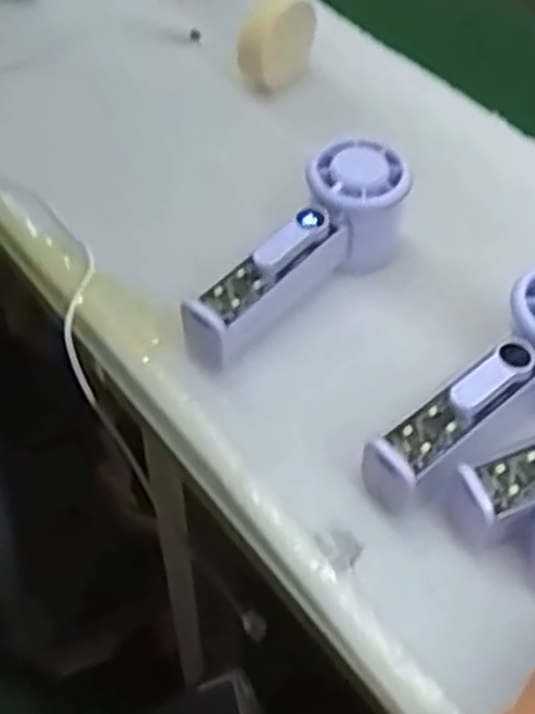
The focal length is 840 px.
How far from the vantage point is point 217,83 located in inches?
26.66

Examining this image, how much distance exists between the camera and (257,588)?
0.593 meters

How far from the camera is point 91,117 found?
26.70 inches

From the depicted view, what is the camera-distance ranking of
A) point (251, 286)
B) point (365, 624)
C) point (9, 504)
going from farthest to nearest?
point (9, 504) → point (251, 286) → point (365, 624)

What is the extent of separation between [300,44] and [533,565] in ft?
1.259

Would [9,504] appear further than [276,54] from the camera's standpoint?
Yes

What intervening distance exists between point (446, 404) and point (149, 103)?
0.415 meters

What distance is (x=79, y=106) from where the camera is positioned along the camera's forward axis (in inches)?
26.18

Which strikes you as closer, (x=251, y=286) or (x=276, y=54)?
(x=251, y=286)

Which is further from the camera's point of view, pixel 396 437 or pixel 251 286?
pixel 251 286

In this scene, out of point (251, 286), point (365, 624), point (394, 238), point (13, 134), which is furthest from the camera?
point (13, 134)

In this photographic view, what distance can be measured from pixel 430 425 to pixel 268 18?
12.30 inches

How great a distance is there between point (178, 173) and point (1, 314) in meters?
0.217

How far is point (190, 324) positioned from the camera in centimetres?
43.0

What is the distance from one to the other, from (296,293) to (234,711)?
220 millimetres

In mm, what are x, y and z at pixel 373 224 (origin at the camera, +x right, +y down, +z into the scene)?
(59, -74, 463)

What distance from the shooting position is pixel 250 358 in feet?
1.452

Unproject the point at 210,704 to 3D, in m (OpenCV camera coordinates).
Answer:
(-0.019, 0.117, 0.296)

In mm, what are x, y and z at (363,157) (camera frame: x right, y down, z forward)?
(53, -111, 458)

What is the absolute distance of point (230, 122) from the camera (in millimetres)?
720

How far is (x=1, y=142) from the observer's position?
0.684 m

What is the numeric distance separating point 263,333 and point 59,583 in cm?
72.7

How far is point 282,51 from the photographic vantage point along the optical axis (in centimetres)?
56.6
